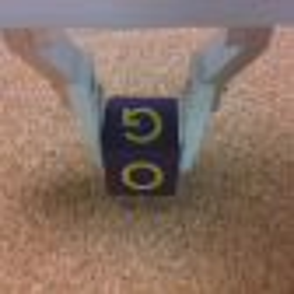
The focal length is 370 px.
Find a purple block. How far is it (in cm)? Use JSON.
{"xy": [141, 145], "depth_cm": 16.5}
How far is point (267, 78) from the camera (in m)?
0.262
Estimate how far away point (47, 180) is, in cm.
21.6
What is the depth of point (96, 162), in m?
0.222
